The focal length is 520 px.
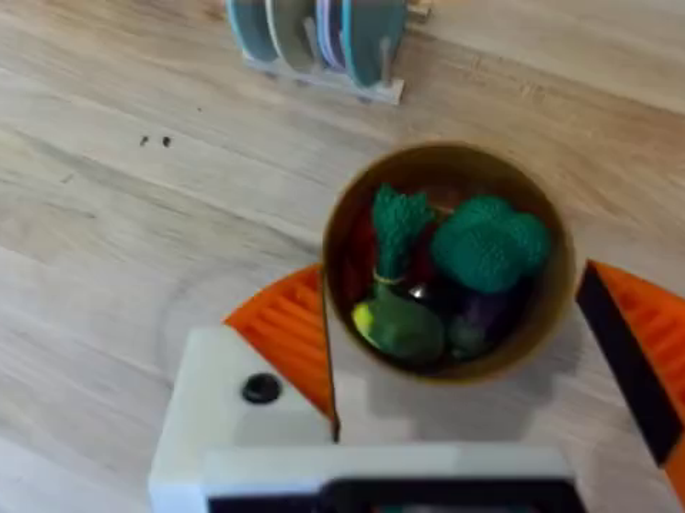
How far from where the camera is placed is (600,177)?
15.12 inches

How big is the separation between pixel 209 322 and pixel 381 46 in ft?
0.77

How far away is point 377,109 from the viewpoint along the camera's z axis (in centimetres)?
40.4

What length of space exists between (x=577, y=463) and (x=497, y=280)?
0.17 meters

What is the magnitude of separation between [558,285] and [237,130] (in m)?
0.26

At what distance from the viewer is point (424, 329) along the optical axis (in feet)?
0.99

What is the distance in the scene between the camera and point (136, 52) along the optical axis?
16.77 inches

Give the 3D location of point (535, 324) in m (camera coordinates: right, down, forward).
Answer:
(0.111, 0.039, 0.301)

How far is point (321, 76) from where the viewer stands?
0.40 metres

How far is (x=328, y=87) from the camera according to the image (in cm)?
40.8

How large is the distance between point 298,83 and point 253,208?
0.11 meters

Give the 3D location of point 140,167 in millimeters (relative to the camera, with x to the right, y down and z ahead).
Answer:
(-163, -72, 415)

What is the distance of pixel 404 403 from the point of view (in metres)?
0.38

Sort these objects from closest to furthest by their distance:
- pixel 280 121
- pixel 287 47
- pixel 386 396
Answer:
1. pixel 287 47
2. pixel 386 396
3. pixel 280 121

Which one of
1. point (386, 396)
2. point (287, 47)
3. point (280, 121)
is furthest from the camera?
point (280, 121)

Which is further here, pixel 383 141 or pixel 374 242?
pixel 383 141

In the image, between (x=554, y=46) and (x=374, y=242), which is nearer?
(x=374, y=242)

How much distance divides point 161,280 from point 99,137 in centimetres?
13.0

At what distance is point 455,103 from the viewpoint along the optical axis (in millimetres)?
399

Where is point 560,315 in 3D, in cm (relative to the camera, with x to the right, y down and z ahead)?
(11.6, 3.2, 28.0)

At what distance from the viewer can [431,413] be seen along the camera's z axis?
37.6 centimetres

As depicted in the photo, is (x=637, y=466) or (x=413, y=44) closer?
(x=637, y=466)

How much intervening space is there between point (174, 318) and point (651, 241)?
35.6 cm
